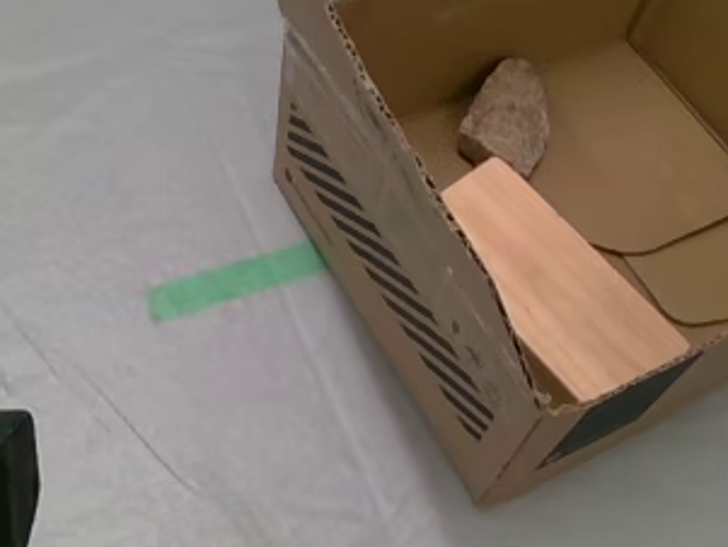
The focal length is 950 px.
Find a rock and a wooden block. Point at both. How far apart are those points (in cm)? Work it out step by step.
Rock: pixel (506, 119), depth ~ 47.0 cm
Wooden block: pixel (586, 325), depth ~ 40.0 cm
Difference across the image ~ 10.2 cm
Depth difference = 47.0 - 40.0 = 7.0 cm
Straight-line distance = sqrt(difference across the image**2 + depth difference**2) = sqrt(10.2**2 + 7.0**2) = 12.4 cm
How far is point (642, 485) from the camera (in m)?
0.41
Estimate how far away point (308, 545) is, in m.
0.39
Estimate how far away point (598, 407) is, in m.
0.34
